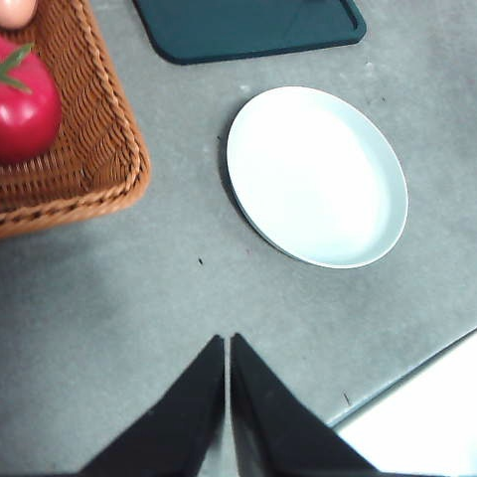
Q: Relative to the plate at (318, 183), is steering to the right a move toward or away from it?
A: Toward
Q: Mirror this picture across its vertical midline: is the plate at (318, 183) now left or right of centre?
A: Left
